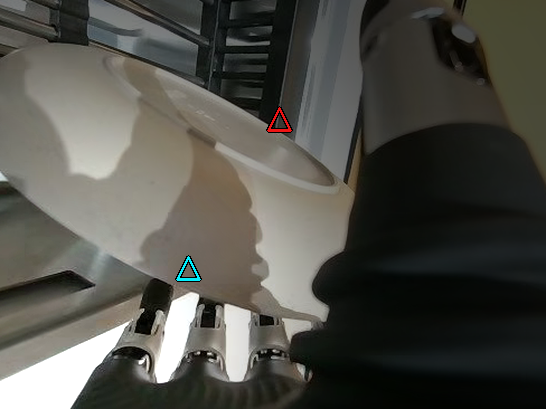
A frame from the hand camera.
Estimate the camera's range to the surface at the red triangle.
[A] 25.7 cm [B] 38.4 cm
A

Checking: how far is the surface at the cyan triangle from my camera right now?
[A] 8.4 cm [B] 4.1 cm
A

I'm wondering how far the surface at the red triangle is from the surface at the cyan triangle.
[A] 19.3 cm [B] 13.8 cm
A

